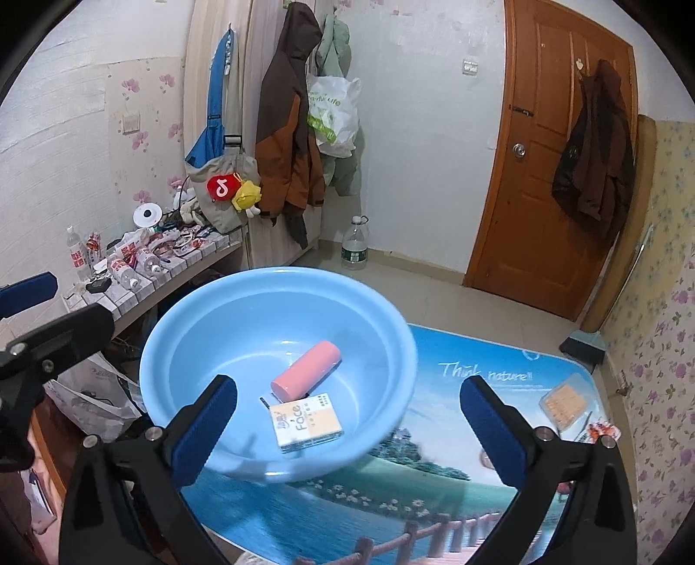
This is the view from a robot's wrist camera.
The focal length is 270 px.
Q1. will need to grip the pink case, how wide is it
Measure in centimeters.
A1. 3.4 centimetres

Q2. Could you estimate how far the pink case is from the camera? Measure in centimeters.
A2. 26.6 centimetres

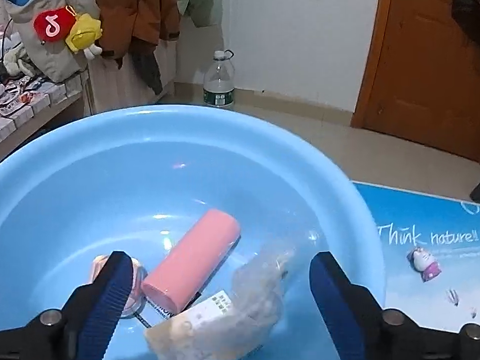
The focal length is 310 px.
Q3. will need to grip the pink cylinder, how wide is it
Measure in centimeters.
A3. 3.4 centimetres

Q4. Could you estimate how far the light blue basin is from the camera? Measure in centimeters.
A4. 26.1 centimetres

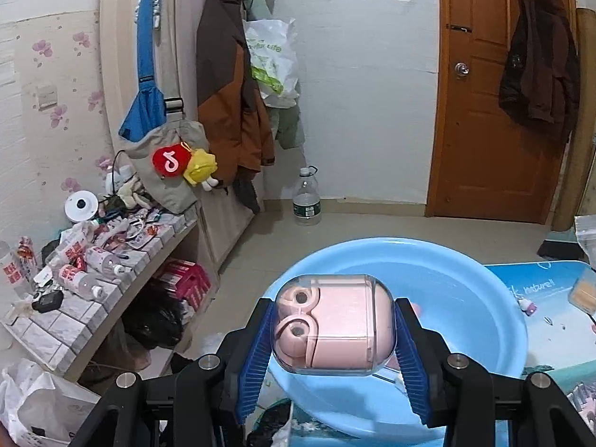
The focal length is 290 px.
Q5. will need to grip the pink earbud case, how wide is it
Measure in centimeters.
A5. 4.4 centimetres

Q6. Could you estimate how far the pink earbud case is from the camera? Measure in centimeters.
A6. 10.1 centimetres

